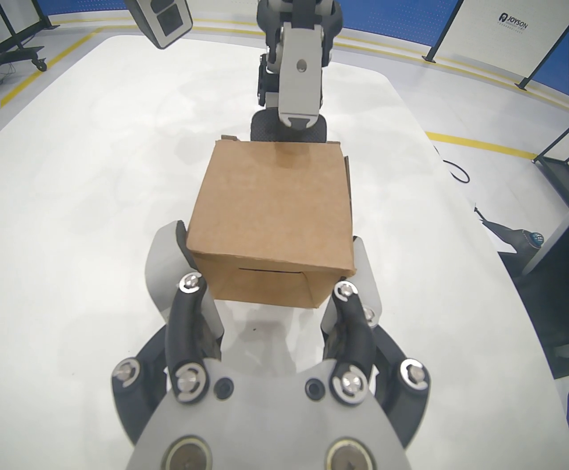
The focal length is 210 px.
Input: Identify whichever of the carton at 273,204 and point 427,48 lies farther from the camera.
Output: Point 427,48.
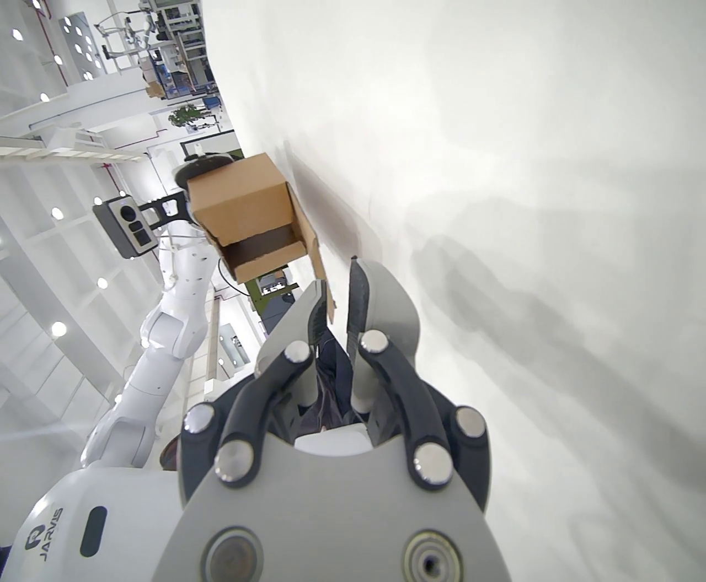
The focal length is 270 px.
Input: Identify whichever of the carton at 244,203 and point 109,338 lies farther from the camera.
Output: Point 109,338.
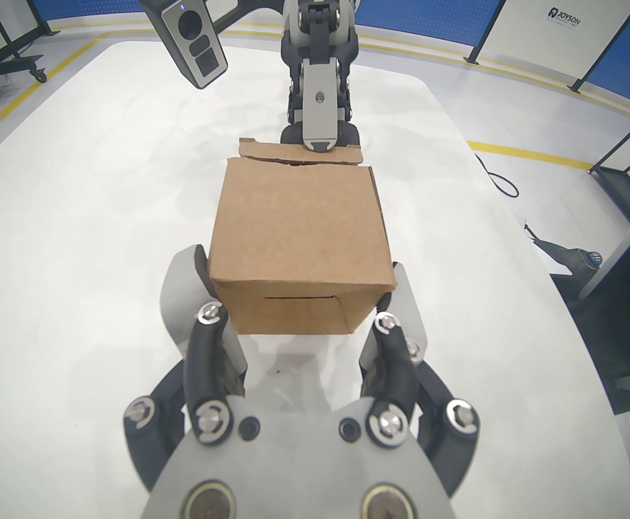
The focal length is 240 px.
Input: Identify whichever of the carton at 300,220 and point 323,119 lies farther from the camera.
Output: Point 323,119.
